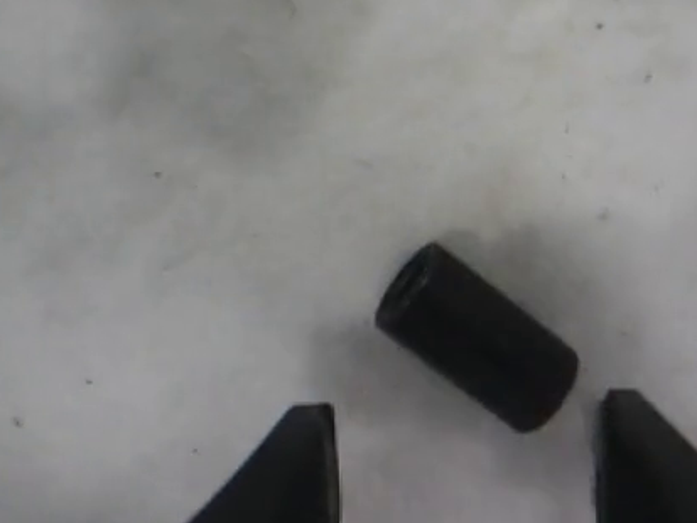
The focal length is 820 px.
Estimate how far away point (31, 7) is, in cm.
14.4
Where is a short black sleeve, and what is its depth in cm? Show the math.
Position in the image: (478, 336)
Edge pixels: (395, 276), (562, 401)
Apparent span = √((562 - 395)² + (401 - 276)²) = 209 px
Real span ≈ 4.0 cm
Distance from the camera = focal length · real span / apparent span = 820 · 4.0 / 209 = 15.7 cm
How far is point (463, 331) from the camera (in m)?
0.150
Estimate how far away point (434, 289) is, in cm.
14.8
